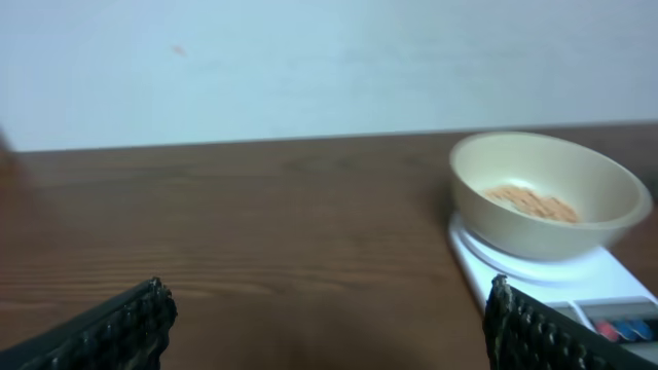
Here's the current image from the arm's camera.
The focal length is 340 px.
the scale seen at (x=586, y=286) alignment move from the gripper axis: right 23.9cm; down 14.8cm
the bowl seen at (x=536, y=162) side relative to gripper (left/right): right
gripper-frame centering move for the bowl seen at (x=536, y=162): right 23.8cm; down 7.4cm
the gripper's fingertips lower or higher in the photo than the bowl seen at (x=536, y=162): lower
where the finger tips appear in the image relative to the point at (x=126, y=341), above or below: above
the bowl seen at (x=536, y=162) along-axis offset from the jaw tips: 28.9cm
